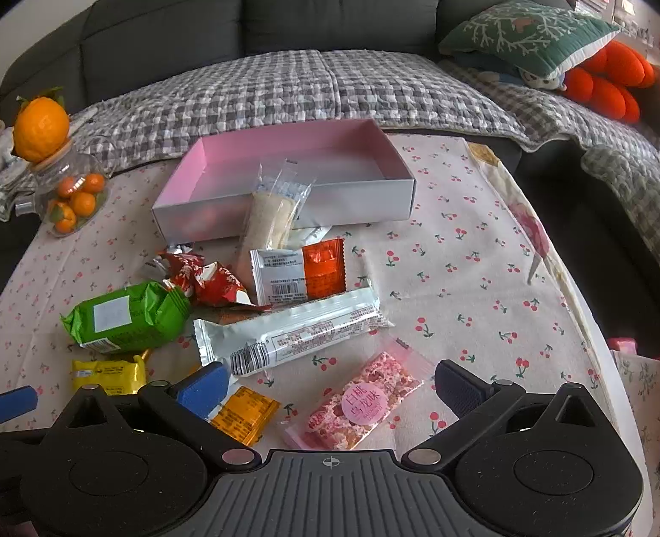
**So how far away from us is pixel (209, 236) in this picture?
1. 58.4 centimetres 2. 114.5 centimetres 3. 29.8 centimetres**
3

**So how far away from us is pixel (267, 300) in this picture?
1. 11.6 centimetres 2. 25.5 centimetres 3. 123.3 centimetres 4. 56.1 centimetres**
2

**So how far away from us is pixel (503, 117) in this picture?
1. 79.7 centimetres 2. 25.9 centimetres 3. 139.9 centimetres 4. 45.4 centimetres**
4

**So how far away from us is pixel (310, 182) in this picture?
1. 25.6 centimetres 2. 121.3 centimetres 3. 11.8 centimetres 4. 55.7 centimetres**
1

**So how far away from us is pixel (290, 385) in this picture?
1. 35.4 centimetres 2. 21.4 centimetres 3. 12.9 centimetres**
2

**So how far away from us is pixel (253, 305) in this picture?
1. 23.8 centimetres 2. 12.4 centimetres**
1

